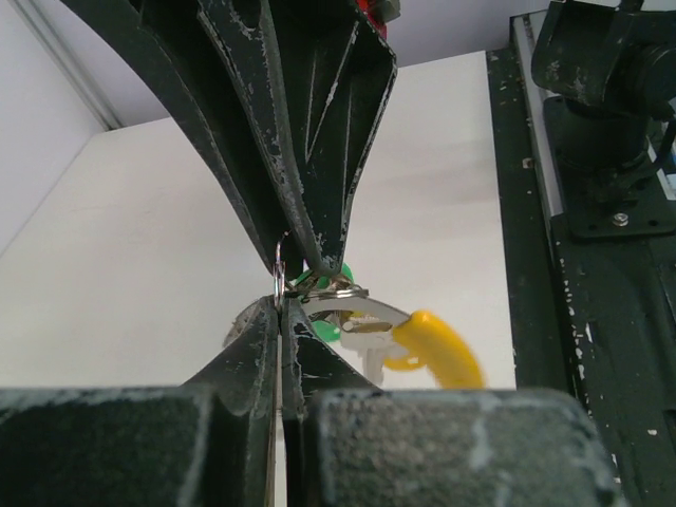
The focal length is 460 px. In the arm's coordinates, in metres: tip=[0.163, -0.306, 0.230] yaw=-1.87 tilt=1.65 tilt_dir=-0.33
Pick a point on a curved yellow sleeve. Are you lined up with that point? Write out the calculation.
Curved yellow sleeve: at (424, 335)
Going straight down, the gripper lands at: (399, 501)
Error right in the image ≈ 0.041 m
Error up in the image ≈ 0.001 m
Image right, in the arm's axes = (cos(yaw), sin(yaw)) = (cos(-1.87), sin(-1.87)) = (-0.295, -0.956)
Image up, in the arm's axes = (-sin(yaw), cos(yaw)) = (0.956, -0.295)
Move = error right × image right + error up × image up = 0.041 × (-0.295, -0.956) + 0.001 × (0.956, -0.295) = (-0.011, -0.039) m
New position = tip + move = (0.163, -0.306) + (-0.011, -0.039) = (0.152, -0.345) m
Distance to move = √((-0.011)² + (-0.039)²) = 0.041 m
Lined up (within 0.02 m)? 0.041 ≥ 0.02, so no
